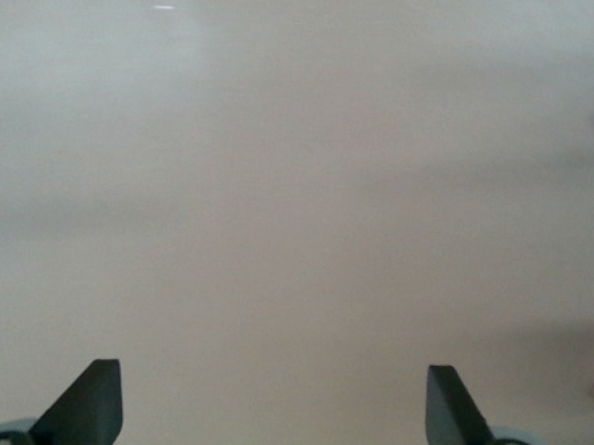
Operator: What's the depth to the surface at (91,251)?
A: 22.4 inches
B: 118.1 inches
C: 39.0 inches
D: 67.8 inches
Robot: A
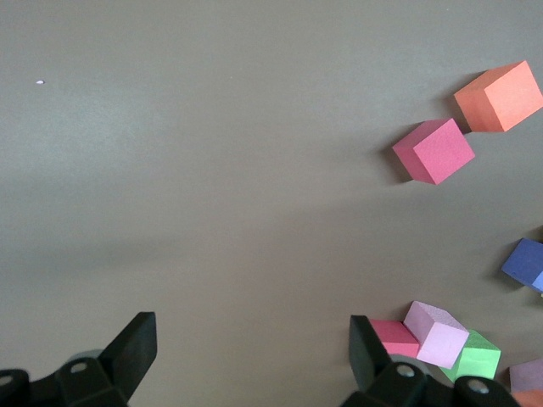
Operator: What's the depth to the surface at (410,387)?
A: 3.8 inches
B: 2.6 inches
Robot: A
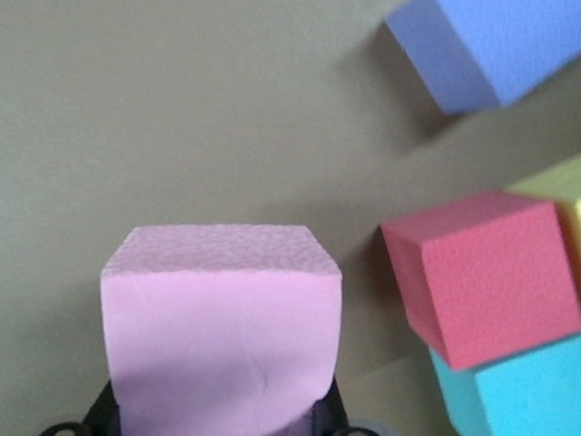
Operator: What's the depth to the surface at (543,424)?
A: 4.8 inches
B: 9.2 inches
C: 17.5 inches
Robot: B
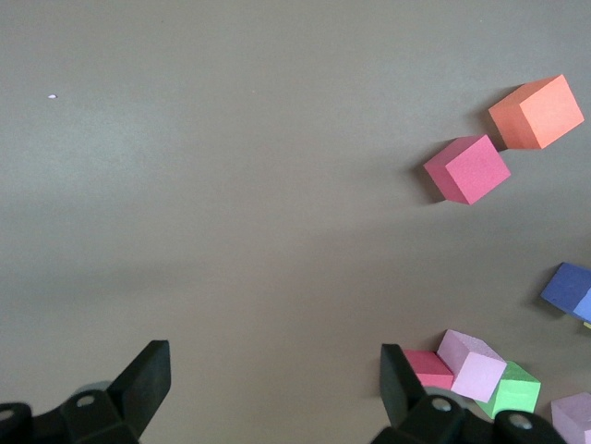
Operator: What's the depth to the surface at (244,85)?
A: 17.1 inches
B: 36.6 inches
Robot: A
